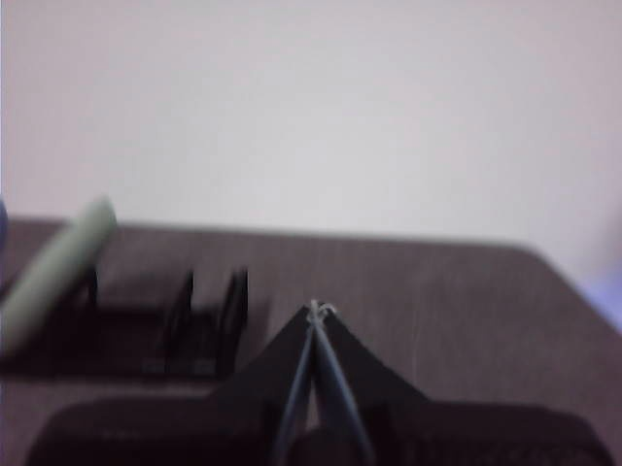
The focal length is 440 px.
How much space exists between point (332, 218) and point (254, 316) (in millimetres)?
302

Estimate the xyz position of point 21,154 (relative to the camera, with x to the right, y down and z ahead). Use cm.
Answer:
(-52.8, -13.7, 78.2)

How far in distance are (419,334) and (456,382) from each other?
8.7 centimetres

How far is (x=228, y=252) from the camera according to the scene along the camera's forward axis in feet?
2.419

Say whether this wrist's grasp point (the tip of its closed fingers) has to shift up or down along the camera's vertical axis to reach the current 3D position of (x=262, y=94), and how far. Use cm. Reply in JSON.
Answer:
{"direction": "up", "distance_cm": 25.5}

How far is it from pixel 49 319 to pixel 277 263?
0.346m

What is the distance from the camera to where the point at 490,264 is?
75.2 cm

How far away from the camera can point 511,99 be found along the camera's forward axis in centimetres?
72.2

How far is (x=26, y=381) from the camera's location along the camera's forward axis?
44.5 cm

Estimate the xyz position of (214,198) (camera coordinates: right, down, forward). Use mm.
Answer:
(-194, -62, 815)

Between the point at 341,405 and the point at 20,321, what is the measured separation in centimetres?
39.9

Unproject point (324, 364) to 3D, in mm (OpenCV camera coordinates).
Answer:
(1, 32, 106)

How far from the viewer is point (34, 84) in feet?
2.391

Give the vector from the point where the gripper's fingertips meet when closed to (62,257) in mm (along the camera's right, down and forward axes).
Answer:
(-229, -3, 260)

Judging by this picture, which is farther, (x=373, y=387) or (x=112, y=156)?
(x=112, y=156)

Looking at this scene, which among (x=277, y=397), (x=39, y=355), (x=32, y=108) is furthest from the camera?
(x=32, y=108)

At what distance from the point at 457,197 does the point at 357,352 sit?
0.744 meters

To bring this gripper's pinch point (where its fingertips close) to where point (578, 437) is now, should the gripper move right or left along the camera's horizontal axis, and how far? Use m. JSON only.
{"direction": "right", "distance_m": 0.033}

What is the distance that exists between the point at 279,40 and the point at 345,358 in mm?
686

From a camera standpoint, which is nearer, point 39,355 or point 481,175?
point 39,355

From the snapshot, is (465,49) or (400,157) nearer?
(465,49)

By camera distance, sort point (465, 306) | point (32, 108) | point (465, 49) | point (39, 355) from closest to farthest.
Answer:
point (39, 355) → point (465, 306) → point (465, 49) → point (32, 108)

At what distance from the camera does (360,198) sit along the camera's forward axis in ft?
2.636

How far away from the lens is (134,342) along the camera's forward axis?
50.4 centimetres

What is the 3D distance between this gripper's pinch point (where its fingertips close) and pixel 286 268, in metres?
0.568

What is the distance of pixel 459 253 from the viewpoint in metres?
0.784

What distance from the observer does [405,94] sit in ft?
2.379
